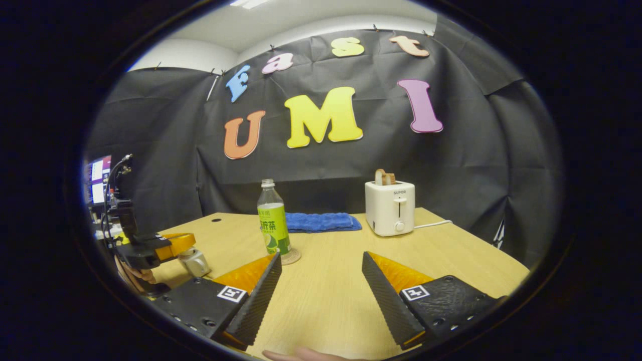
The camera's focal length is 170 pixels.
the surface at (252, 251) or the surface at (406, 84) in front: surface at (252, 251)
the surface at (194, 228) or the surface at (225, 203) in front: surface at (194, 228)
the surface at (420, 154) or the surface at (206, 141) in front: surface at (420, 154)
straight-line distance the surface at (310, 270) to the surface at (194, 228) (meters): 0.623
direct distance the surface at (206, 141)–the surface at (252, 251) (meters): 1.024
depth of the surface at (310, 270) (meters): 0.299
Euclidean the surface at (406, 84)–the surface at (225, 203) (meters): 1.265
